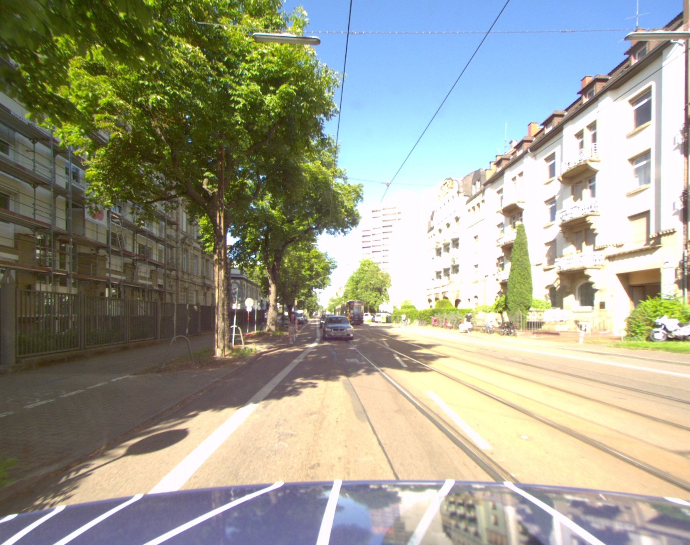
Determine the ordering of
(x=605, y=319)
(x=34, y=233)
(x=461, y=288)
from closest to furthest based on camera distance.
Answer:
1. (x=34, y=233)
2. (x=605, y=319)
3. (x=461, y=288)

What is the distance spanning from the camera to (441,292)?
45.1 m

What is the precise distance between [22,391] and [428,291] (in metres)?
48.3

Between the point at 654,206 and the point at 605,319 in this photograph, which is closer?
the point at 654,206

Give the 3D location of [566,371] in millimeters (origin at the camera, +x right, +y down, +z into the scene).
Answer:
(6294, 2861, 9277)

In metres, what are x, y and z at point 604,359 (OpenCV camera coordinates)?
(9.66, 3.29, 12.21)

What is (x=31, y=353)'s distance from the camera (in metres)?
8.27

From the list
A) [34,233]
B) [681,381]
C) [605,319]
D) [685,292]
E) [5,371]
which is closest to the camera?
[5,371]

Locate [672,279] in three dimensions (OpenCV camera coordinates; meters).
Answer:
(17.10, 0.50, 17.78)

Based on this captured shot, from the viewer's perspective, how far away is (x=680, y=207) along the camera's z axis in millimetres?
17973

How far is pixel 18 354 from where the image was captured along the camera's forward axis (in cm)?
786

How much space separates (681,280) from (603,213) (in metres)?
6.52

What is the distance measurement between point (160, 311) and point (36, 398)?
32.0 ft

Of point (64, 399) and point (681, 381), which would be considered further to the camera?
point (681, 381)

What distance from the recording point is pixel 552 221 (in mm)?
28545

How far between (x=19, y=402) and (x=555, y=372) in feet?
40.3

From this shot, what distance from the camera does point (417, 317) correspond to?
44.5 m

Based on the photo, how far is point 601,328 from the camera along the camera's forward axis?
21485mm

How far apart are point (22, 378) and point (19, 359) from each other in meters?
0.61

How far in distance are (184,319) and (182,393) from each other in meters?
12.3

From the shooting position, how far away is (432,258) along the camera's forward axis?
183 ft

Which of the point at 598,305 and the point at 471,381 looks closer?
the point at 471,381

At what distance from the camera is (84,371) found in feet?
28.0
